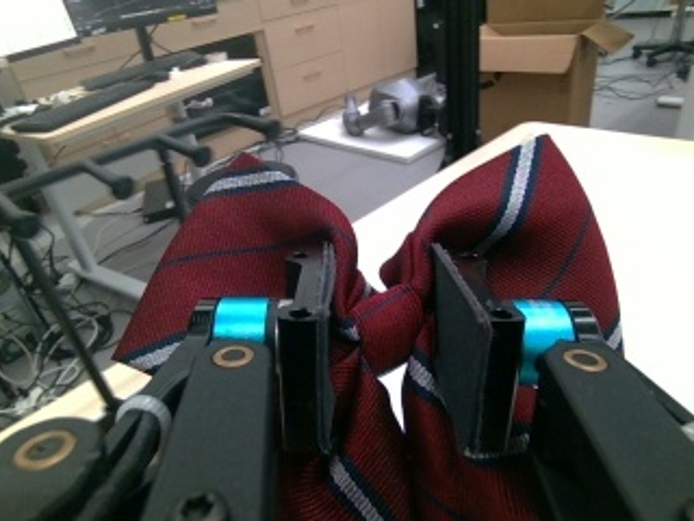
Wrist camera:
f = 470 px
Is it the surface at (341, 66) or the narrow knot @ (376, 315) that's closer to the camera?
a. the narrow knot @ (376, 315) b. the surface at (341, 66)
a.
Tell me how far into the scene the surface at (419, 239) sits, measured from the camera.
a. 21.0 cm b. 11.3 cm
b.
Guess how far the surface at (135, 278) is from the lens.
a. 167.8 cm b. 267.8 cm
a.
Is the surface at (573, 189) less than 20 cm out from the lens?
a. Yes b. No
a.
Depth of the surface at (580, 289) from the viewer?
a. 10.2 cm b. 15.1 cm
a.
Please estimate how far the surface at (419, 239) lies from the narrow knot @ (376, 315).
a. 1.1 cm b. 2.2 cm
b.
